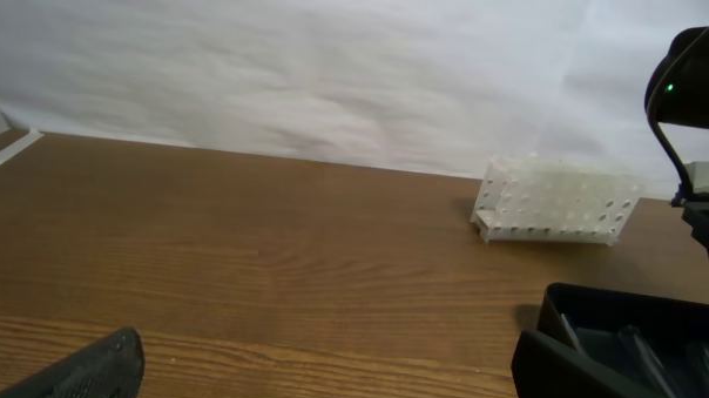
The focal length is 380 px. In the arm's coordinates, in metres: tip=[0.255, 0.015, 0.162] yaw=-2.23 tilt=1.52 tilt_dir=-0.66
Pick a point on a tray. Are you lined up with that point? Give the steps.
Tray: pixel (615, 335)
Going straight down, the gripper lands: below the image
Offset right in the image ≈ 0.275 m
Offset up in the image ≈ 0.185 m
Image right, in the arm's axes = (cos(yaw), sin(yaw)) = (cos(-2.23), sin(-2.23)) = (-0.612, -0.790)
Image up, in the arm's axes = (-sin(yaw), cos(yaw)) = (0.790, -0.612)
Move = offset right * image right + offset up * image up = 0.275 * (-0.612, -0.790) + 0.185 * (0.790, -0.612) = (-0.022, -0.330) m
Target = tip + move = (0.255, 0.015) + (-0.022, -0.330) = (0.233, -0.315) m
Distance to move = sqrt((-0.022)^2 + (-0.330)^2) = 0.331 m
Lined up (within 0.02 m)? 0.331 >= 0.02, so no
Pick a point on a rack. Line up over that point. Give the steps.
Rack: pixel (556, 202)
Going straight down, the gripper lands: below the image
Offset right in the image ≈ 0.272 m
Offset up in the image ≈ 0.333 m
Image right, in the arm's axes = (cos(yaw), sin(yaw)) = (cos(-2.23), sin(-2.23)) = (-0.612, -0.790)
Image up, in the arm's axes = (-sin(yaw), cos(yaw)) = (0.790, -0.612)
Move = offset right * image right + offset up * image up = 0.272 * (-0.612, -0.790) + 0.333 * (0.790, -0.612) = (0.097, -0.419) m
Target = tip + move = (0.255, 0.015) + (0.097, -0.419) = (0.352, -0.404) m
Distance to move = sqrt(0.097^2 + (-0.419)^2) = 0.430 m
Lined up before the move (within 0.02 m)? 0.430 >= 0.02, so no
